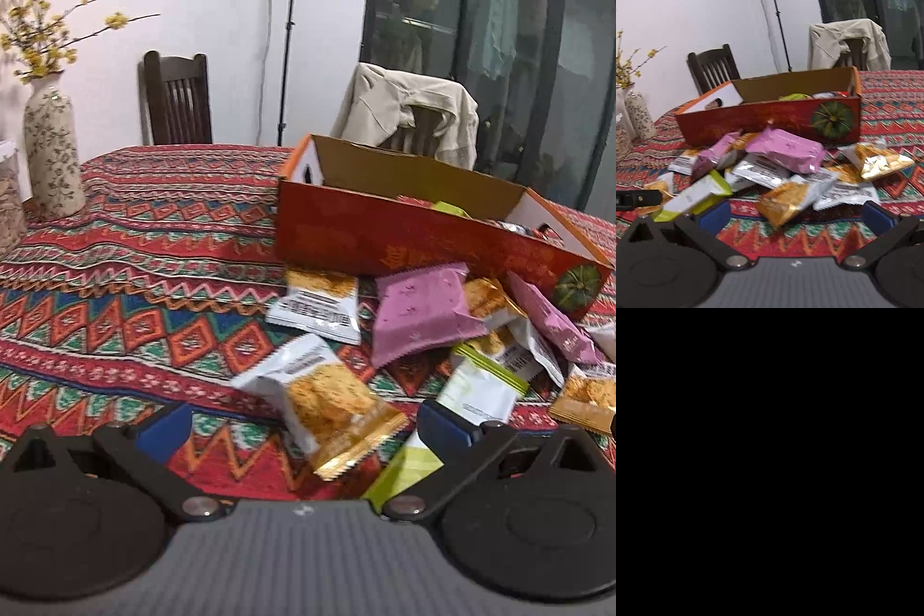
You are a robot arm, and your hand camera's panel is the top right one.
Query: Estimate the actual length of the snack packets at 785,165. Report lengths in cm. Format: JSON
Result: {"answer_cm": 8.6}
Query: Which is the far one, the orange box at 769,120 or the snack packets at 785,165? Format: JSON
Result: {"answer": "orange box"}
